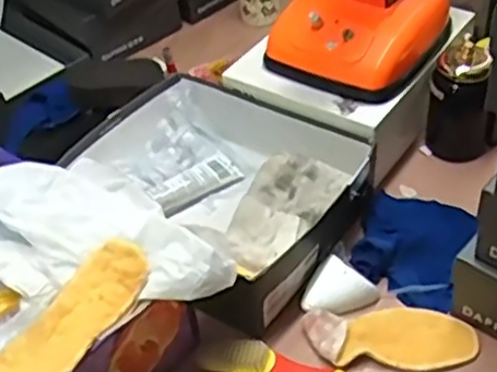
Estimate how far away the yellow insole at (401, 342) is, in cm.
78.9
